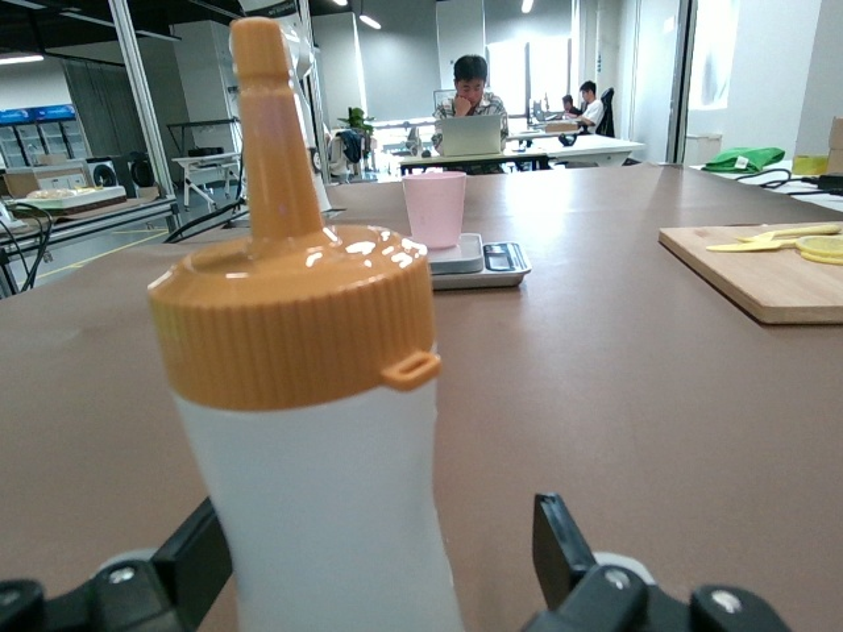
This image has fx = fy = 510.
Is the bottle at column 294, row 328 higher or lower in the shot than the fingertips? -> higher
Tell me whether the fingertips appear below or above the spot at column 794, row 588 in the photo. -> above
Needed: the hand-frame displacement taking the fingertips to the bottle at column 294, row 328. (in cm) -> left by 1.1 cm, up by 6.7 cm, back by 7.6 cm
